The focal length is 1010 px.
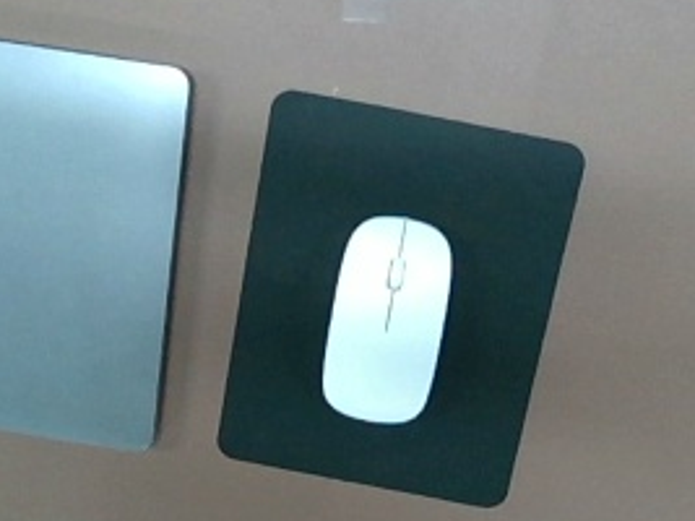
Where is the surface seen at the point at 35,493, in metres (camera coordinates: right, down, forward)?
(-0.178, 0.132, 0.583)

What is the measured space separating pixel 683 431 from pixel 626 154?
15.6 centimetres

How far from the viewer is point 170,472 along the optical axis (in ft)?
1.885

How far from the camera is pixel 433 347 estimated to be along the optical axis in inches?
20.61

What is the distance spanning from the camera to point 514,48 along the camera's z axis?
50.3 centimetres

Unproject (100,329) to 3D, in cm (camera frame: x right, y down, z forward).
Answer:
(-13.2, 3.6, 54.5)

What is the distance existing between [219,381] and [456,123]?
19.1 centimetres

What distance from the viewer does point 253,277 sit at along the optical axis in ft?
1.779

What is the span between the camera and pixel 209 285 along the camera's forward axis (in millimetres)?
545

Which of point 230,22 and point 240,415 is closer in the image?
point 230,22

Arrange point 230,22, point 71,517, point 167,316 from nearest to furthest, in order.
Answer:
point 230,22 → point 167,316 → point 71,517

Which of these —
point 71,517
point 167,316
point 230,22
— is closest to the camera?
point 230,22

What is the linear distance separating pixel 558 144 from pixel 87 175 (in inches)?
9.57

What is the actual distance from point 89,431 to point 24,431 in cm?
3.7

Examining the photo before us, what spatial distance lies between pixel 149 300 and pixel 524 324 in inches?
7.85

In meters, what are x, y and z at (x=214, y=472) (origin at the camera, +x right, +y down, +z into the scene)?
(-0.074, 0.119, 0.573)

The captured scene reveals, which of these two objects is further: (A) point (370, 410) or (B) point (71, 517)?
(B) point (71, 517)

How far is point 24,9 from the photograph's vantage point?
1.687ft

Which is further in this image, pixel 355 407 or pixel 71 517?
pixel 71 517

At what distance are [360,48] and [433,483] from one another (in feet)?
0.792

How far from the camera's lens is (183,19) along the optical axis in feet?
1.673

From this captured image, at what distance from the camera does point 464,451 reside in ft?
1.833

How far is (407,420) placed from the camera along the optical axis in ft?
1.824
